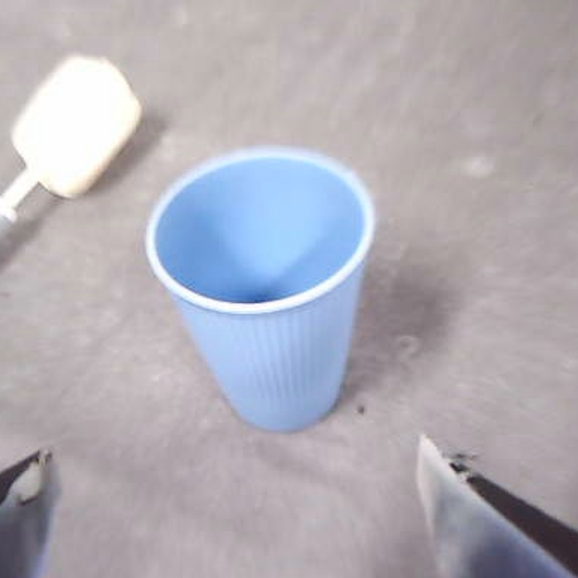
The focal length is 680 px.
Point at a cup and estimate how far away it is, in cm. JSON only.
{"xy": [264, 285], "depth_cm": 30.8}
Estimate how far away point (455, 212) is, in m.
0.384
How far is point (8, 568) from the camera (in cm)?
9.1
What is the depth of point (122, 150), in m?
0.454
